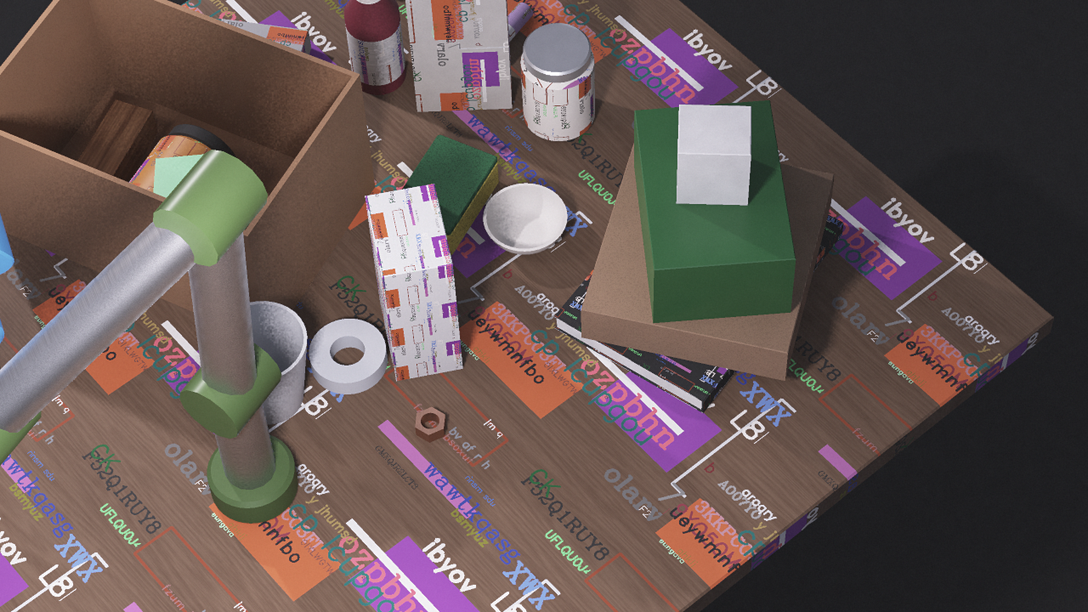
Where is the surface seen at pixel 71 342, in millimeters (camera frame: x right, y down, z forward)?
(-356, 28, 1904)

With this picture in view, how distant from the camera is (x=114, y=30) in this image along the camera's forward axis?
240.8cm

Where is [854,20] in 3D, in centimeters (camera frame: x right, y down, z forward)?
(40.8, -37.5, 331.6)

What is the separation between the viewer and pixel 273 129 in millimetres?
2413

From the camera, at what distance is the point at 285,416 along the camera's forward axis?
89.15 inches

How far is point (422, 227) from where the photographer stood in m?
2.183

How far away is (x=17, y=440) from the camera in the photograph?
1.965 metres

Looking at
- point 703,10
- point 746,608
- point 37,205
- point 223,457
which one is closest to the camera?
point 223,457

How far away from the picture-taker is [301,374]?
87.72 inches

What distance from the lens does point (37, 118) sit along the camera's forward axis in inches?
93.75

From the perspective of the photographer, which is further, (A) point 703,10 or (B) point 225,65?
(A) point 703,10

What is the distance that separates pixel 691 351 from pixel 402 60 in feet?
1.446

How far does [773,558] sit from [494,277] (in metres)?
0.679

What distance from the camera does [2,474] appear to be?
2249 mm

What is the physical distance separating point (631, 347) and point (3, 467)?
0.572 metres

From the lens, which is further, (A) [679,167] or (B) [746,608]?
(B) [746,608]

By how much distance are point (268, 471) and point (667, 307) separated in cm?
37.8

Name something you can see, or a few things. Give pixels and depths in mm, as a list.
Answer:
- box [415,281]: 2171 mm
